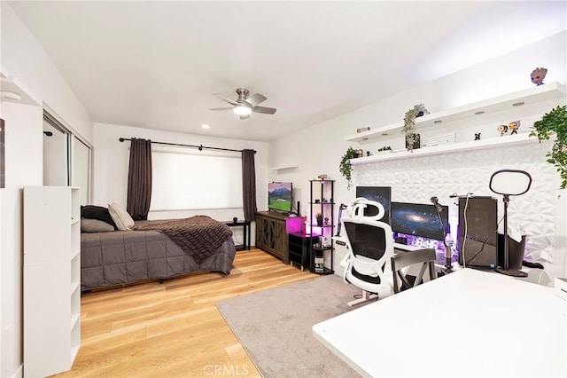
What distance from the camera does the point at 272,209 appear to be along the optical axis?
214 inches

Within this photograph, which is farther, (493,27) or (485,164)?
(485,164)

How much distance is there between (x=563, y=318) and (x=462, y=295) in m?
0.34

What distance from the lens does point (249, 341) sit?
7.00 feet

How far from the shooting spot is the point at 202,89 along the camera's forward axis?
2.80 m

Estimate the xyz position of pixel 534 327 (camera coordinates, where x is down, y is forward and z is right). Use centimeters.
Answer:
(54, 96, 97)

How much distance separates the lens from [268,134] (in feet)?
16.9

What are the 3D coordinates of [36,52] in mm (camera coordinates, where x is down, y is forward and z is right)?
(-1048, 1904, -1902)

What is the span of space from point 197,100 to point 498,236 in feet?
11.2

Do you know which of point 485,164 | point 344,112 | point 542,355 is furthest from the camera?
point 344,112

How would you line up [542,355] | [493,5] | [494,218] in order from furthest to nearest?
[494,218]
[493,5]
[542,355]

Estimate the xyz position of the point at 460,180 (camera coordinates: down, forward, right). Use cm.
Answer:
(-8, 244, 175)

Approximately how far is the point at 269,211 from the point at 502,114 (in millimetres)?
4133

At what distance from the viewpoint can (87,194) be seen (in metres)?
4.07

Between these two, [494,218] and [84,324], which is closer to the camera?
[494,218]

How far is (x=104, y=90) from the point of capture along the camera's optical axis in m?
2.88

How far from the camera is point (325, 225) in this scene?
408 centimetres

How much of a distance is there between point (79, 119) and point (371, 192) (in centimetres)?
397

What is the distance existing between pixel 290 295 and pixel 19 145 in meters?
2.83

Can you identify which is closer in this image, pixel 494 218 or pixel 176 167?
pixel 494 218

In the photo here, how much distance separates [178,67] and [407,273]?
2915mm

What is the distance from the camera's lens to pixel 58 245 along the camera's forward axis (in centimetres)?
181

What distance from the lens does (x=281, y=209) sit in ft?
16.7
